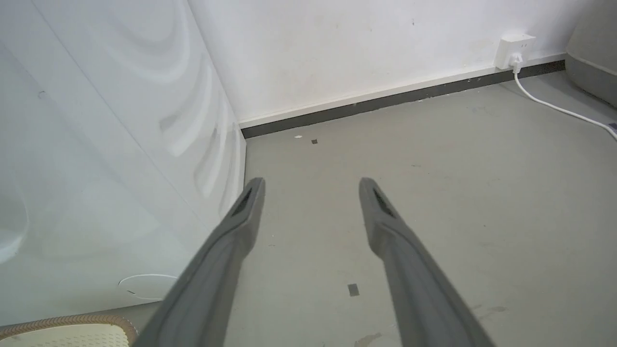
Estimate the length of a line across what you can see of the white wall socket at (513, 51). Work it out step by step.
Real span ≈ 9.4 cm
Endpoints: (498, 47), (527, 55)
Span in pixels = √((527 - 498)² + (55 - 47)²) = 30 px
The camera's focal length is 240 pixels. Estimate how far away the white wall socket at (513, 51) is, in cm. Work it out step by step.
Distance = focal length · real span / span in pixels = 240 · 9.4 / 30 = 75.2 cm
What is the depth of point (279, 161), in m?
0.722
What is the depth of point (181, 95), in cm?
39.7
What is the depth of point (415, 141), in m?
0.679
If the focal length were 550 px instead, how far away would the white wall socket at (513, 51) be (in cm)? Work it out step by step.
Distance = focal length · real span / span in pixels = 550 · 9.4 / 30 = 172.3 cm
